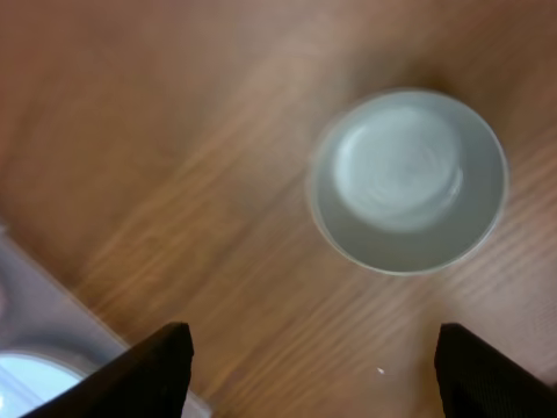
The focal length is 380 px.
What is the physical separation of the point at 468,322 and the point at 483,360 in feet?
0.917

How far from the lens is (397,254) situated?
27.6 centimetres

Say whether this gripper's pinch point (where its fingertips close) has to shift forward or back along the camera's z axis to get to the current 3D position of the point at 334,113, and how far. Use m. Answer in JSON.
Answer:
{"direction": "forward", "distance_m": 0.180}

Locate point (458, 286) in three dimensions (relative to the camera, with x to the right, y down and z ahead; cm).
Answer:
(15.0, 6.4, 30.0)

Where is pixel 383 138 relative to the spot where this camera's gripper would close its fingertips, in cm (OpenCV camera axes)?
(7.0, -8.6, 17.6)

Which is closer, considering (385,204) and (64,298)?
(385,204)

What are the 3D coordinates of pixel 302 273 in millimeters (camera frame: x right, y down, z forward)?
(21, 56, 328)

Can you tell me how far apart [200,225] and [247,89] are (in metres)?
0.123

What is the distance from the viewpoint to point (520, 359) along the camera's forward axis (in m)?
0.311

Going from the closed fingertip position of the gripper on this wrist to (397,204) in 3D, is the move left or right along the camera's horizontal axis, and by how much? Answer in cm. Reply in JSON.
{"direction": "right", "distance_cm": 8.5}

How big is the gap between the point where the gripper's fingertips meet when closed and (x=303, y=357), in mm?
287

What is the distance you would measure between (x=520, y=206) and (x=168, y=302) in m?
0.318

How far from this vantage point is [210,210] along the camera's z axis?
326 millimetres

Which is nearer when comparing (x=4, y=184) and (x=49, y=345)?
(x=4, y=184)

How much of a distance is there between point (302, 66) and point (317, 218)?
0.380 ft

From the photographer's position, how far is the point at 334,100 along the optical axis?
271mm

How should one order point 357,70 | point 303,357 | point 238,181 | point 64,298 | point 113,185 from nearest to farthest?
1. point 357,70
2. point 238,181
3. point 113,185
4. point 303,357
5. point 64,298

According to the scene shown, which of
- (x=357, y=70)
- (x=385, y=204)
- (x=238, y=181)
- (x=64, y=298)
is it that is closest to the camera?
(x=357, y=70)

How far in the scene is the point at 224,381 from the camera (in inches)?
15.45

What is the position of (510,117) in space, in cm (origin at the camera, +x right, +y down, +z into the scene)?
(16.1, -6.4, 24.9)

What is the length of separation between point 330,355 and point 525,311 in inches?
6.85

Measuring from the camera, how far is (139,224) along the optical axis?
34.6cm

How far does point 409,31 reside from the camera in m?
0.245

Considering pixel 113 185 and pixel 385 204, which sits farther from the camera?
pixel 113 185

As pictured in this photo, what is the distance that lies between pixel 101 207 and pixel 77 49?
0.429ft

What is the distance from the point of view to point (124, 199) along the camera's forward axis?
341 millimetres

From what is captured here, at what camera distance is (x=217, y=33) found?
27.4 cm
